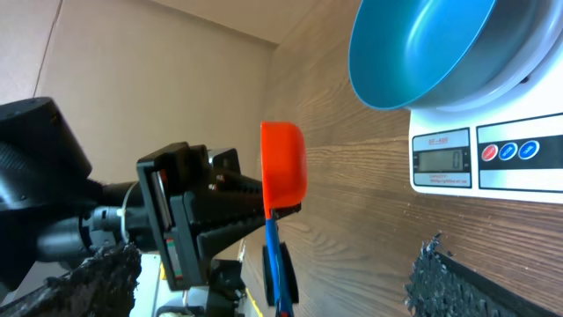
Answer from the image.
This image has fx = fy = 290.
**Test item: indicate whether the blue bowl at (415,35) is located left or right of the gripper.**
Right.

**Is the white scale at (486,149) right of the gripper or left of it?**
Right.

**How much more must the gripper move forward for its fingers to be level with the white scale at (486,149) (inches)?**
6.1 in.

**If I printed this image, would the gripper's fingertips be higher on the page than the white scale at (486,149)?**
No.

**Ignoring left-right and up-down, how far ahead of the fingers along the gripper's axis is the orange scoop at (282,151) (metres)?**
0.093 m.

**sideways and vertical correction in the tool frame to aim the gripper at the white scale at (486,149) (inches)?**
7.0 in right; 1.0 in down.

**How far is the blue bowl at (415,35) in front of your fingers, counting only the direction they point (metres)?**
0.265 m.

